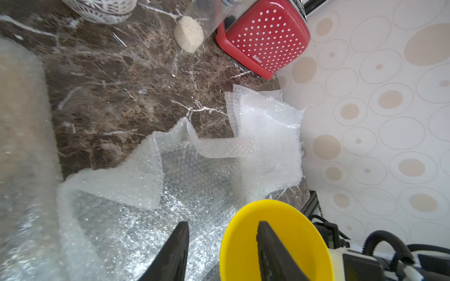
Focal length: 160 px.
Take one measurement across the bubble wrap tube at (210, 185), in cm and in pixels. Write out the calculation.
Physical size ~ 66.1 cm
Edge pixels: (67, 265), (298, 137)
Size in the image = sqrt((298 - 67)**2 + (265 - 137)**2) = 264 px
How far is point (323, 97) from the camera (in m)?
0.668
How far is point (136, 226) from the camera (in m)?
0.235
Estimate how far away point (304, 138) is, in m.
0.745
